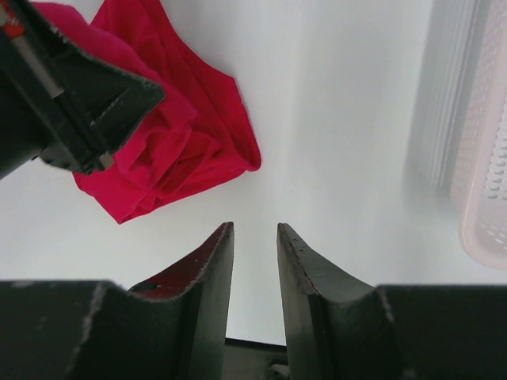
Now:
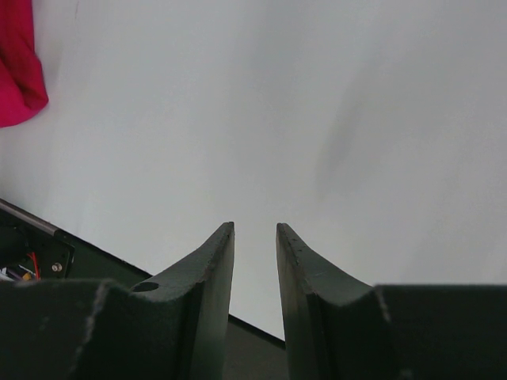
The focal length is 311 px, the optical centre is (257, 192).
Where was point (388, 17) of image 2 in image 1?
[212, 21]
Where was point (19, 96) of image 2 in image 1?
out of view
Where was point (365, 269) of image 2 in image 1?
[268, 247]
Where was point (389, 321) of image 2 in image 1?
on the gripper
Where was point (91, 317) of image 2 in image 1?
on the gripper
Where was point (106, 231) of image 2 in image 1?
hidden
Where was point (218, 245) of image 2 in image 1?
on the gripper
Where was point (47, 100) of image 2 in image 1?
out of view
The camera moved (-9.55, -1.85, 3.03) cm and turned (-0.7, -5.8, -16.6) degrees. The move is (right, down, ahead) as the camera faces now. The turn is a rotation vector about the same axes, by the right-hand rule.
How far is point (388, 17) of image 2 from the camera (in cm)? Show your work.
Same point in image 1: (212, 21)
Lens distortion: small
Corrected for the turn = (212, 21) rotated by (0.7, 5.8, 16.6) degrees = (295, 15)
Parallax in x = 295 - 388 = -93 px
Pixels from centre = 295 - 257 = 38 px
Depth = (focal length · move right - pixels from centre · move ahead) / parallax = (311 · (-9.55) - 38 · 3.03) / (-93) = (-2970.05 - 115.14) / (-93) = -3085.19 / (-93) = 33.2 cm
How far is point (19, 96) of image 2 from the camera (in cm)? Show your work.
Same point in image 1: out of view, so can't triangulate
Depth by eye ≈ 42.2 cm
